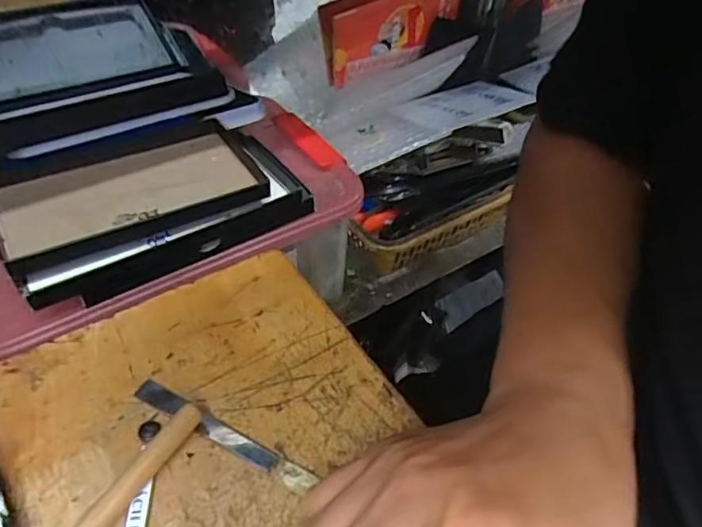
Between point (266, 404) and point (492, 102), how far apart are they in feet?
1.47

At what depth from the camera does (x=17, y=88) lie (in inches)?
16.91

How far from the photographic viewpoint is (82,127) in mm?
383

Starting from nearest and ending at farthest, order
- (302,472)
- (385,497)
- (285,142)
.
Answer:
(385,497)
(302,472)
(285,142)

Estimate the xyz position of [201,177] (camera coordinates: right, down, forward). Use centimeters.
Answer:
(-10.9, -6.3, 40.4)

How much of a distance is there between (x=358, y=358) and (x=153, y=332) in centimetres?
11.7

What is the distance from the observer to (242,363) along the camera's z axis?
0.30 meters

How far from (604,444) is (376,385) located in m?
0.12

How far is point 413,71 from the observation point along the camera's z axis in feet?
1.83

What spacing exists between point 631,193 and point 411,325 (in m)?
0.57

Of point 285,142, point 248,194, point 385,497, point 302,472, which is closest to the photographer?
point 385,497

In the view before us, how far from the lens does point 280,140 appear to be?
0.50 m

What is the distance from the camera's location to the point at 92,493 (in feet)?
0.82

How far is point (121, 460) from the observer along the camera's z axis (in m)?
0.26

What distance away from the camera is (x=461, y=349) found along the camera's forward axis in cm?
46.0

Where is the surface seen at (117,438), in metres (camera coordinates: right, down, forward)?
(-0.114, 0.085, 0.269)

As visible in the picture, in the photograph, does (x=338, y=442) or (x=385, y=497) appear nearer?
(x=385, y=497)

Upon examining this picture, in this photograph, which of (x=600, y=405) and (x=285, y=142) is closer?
(x=600, y=405)

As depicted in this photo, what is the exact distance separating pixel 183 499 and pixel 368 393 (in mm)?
103

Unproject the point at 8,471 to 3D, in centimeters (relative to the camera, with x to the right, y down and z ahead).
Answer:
(-15.9, 9.6, 25.5)

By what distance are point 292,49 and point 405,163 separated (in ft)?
0.58

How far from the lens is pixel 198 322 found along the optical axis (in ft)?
1.05

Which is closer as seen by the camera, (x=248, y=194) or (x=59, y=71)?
(x=248, y=194)
